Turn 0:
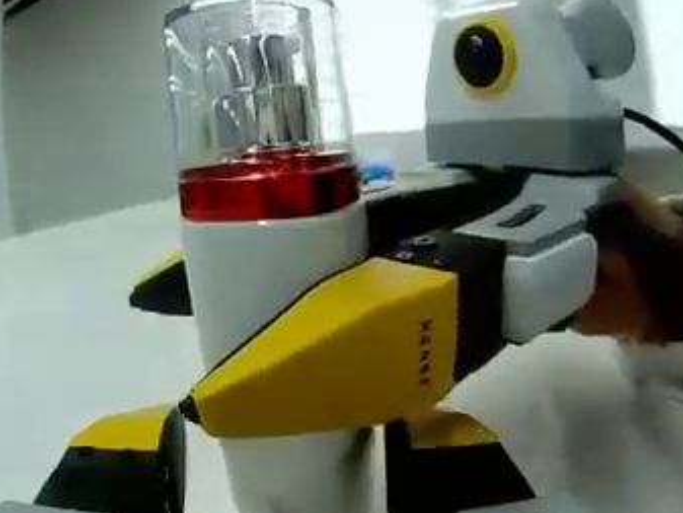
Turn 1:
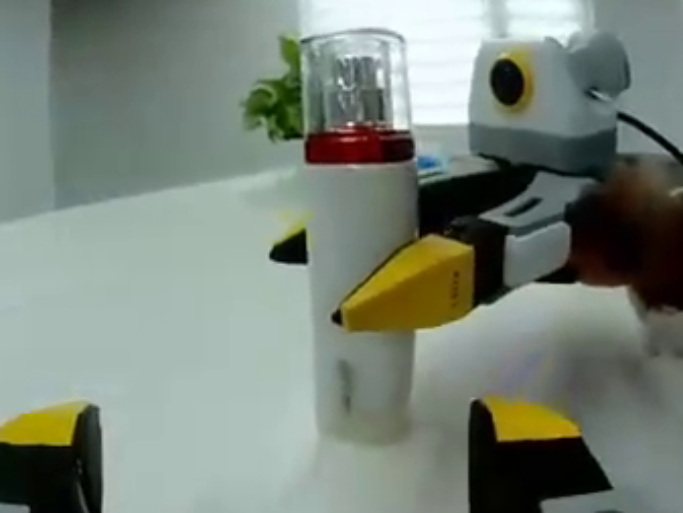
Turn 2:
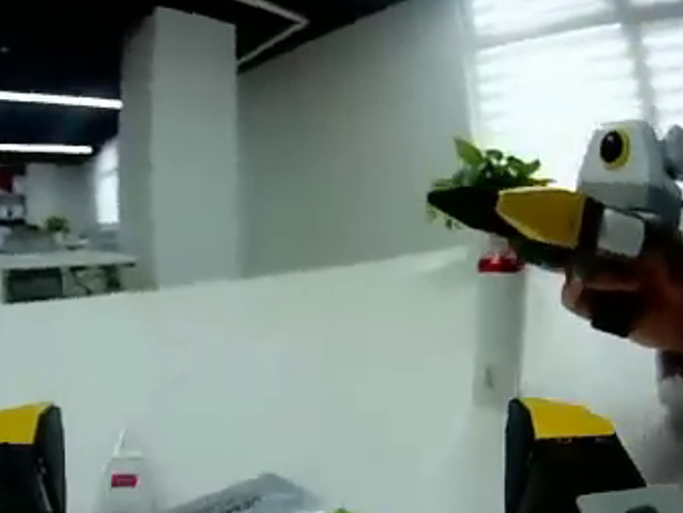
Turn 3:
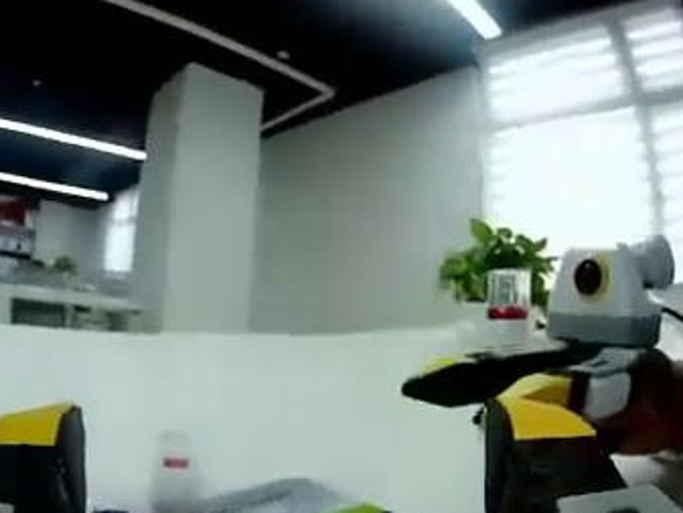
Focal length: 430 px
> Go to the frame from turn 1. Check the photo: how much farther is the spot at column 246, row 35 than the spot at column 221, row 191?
137.4 cm
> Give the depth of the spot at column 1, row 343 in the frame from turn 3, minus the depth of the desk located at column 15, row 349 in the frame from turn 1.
32.6 cm
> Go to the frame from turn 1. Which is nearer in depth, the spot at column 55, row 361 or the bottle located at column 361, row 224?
the bottle located at column 361, row 224
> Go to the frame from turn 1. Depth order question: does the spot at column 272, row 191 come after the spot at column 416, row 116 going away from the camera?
no
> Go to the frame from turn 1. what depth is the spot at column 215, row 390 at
22.3 cm
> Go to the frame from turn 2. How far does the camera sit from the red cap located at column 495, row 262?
34.9 cm
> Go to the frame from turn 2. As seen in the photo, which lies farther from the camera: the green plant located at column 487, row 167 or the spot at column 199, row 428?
the green plant located at column 487, row 167
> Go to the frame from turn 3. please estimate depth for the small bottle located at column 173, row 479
21.0 cm
